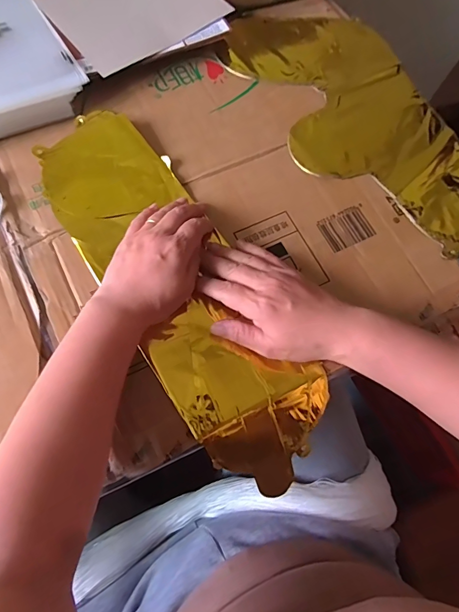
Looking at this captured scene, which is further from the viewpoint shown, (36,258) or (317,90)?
(317,90)

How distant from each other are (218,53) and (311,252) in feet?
0.982

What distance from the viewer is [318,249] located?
42.2 cm

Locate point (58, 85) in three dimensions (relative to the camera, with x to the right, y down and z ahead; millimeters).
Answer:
(-189, -242, 416)

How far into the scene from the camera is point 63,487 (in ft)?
0.790

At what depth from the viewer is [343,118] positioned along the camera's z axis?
479mm

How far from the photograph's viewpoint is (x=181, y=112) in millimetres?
463

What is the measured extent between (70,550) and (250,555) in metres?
0.206

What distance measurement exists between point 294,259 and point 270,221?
0.050 meters

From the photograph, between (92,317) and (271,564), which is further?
(271,564)

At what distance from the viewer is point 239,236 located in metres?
0.412

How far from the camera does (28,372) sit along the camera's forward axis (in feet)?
1.099

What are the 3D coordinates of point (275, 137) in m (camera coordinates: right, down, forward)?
(0.051, -0.194, 0.459)

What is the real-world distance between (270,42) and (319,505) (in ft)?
1.876

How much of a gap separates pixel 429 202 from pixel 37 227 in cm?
42.5

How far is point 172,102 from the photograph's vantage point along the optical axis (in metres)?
0.469

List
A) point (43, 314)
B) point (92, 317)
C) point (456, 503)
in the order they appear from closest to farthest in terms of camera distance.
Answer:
1. point (92, 317)
2. point (43, 314)
3. point (456, 503)

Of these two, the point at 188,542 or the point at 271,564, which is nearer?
the point at 271,564

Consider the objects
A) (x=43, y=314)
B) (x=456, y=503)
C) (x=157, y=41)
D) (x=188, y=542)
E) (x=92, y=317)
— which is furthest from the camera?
(x=456, y=503)

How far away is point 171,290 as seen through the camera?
33.8cm

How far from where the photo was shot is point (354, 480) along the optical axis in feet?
1.505

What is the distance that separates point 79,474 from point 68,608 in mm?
74

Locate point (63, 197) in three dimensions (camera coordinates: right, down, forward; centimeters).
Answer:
(-17.4, -11.3, 39.4)
